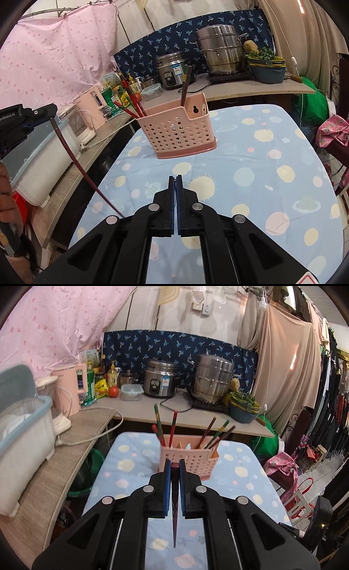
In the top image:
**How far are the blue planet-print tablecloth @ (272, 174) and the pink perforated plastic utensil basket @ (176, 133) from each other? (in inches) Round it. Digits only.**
10

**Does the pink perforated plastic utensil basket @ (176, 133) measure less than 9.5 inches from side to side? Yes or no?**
yes

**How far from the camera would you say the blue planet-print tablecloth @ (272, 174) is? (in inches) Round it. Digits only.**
9

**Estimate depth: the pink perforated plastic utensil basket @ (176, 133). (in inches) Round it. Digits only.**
14

